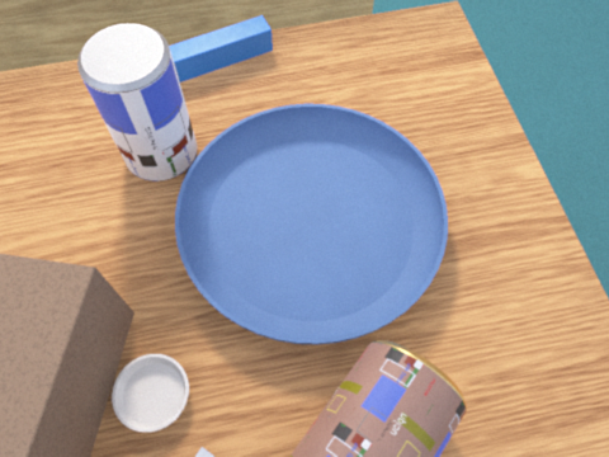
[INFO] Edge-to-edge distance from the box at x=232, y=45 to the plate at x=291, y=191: 3.5 inches
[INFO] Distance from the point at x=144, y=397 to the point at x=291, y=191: 8.0 inches
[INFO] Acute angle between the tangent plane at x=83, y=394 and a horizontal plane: 90 degrees
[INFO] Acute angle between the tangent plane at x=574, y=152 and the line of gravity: 90 degrees
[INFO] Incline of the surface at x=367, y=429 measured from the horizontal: 13 degrees
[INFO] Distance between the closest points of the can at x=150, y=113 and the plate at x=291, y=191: 0.5 inches
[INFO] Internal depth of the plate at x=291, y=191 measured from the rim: 0.9 inches
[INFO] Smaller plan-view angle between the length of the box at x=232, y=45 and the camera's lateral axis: 25 degrees
